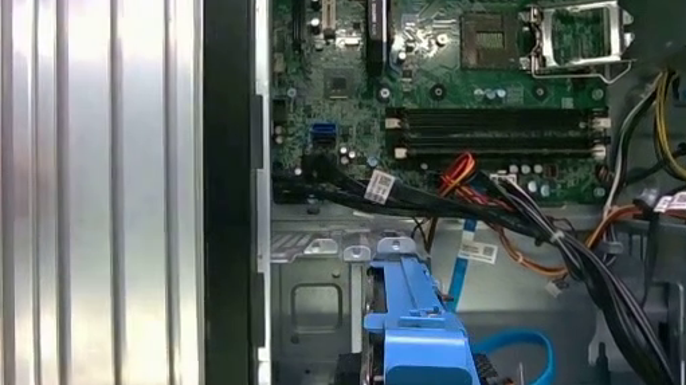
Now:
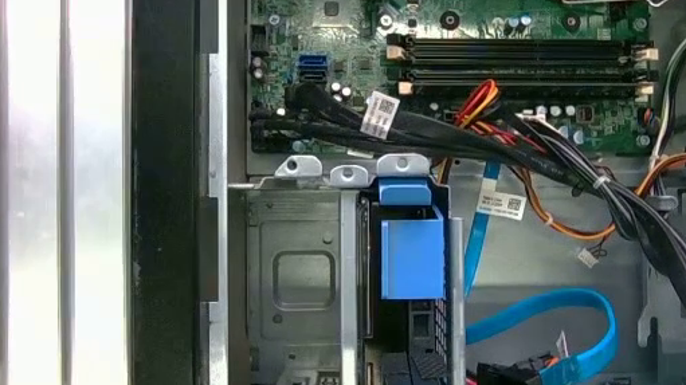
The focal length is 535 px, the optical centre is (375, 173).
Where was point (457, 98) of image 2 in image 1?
[443, 159]
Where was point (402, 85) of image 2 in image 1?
[397, 151]
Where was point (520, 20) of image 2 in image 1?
[496, 92]
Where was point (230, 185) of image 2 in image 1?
[271, 262]
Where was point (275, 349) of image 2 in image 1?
[293, 364]
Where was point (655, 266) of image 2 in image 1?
[598, 305]
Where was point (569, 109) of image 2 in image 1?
[537, 167]
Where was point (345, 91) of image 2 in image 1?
[351, 154]
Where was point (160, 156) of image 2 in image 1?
[224, 246]
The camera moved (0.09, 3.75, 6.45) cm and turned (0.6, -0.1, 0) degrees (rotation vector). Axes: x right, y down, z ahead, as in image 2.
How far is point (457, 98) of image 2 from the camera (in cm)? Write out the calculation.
In image 1: (443, 159)
Lens distortion: small
Without the rotation = (443, 159) rotated by (-0.6, 0.1, 0) degrees = (444, 165)
Disparity in y = 165 - 98 = 67 px
Pixels from centre = 165 - 173 = -8 px
Depth = (focal length * move down - pixels from centre * move ahead) / disparity = (535 * 3.75 - (-8) * 6.45) / 67 = (2006.25 - (-51.6)) / 67 = 2057.85 / 67 = 30.7 cm
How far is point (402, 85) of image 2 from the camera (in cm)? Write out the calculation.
In image 1: (397, 151)
Lens distortion: small
Without the rotation = (397, 151) rotated by (-0.6, 0.1, 0) degrees = (398, 157)
Disparity in y = 157 - 85 = 72 px
Pixels from centre = 157 - 173 = -16 px
Depth = (focal length * move down - pixels from centre * move ahead) / disparity = (535 * 3.75 - (-16) * 6.45) / 72 = (2006.25 - (-103.2)) / 72 = 2109.45 / 72 = 29.3 cm
